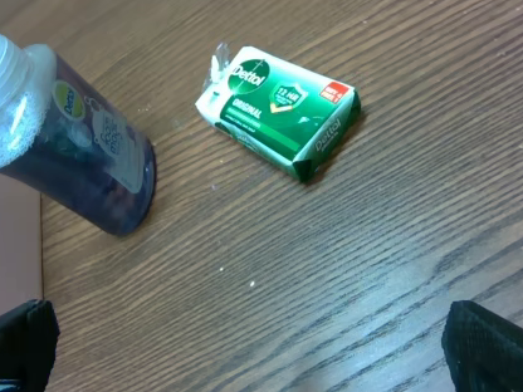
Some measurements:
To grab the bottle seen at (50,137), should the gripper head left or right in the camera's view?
left
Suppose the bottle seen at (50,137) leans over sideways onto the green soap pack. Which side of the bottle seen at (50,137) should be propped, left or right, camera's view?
right
